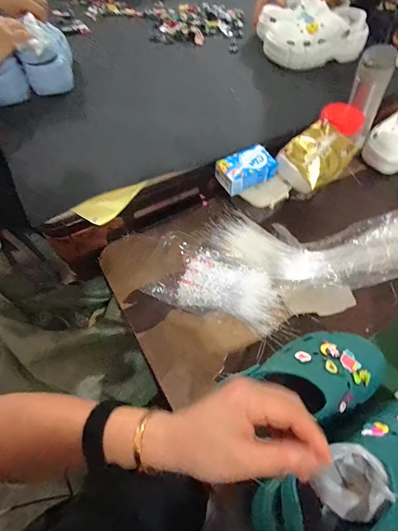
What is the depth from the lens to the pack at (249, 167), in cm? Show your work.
Edges: (218, 182), (272, 156)
Physical span across the line of sight ≈ 12.0 cm
Span in the image = √((272 − 218)² + (182 − 156)²) = 60 px
Focal length ≈ 320 px
Distance = focal length × physical span ÷ span in the image = 320 × 12.0 ÷ 60 = 64.0 cm
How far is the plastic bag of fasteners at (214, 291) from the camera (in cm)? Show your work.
Edges: (169, 274), (284, 320)
Physical span across the line of sight ≈ 22.1 cm
Span in the image = √((284 − 169)² + (320 − 274)²) = 124 px
Distance = focal length × physical span ÷ span in the image = 320 × 22.1 ÷ 124 = 57.0 cm
